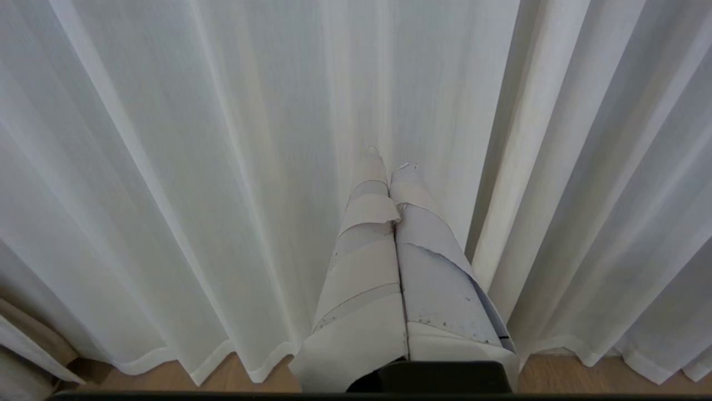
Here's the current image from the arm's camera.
Query: For this photo, is the point at (533, 384) or the point at (334, 201) closer to the camera? Tell me briefly.
Result: That would be the point at (334, 201).
Query: Any idea how far the point at (533, 384) is from the point at (334, 201)? Answer in centimeters. Roughly is fine. Tell me briefly.
Result: Looks like 88 centimetres.
